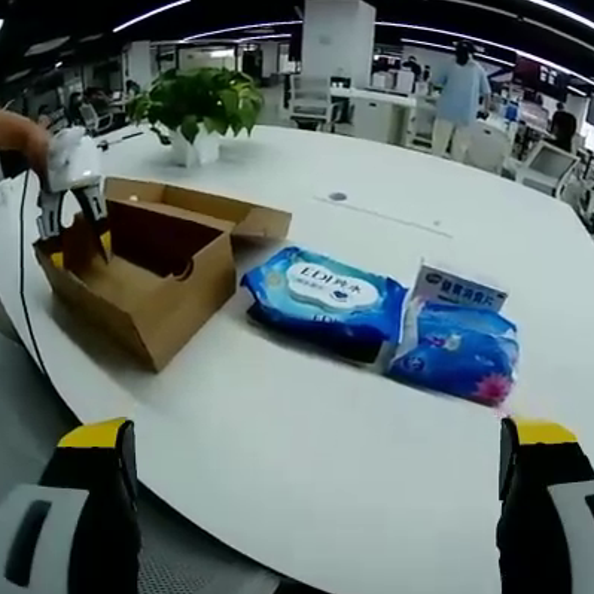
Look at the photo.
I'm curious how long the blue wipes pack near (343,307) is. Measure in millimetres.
177
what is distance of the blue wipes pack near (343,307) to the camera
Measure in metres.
0.324
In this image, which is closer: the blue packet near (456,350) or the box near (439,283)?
blue packet
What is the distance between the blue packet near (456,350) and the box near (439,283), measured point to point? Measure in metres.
0.108
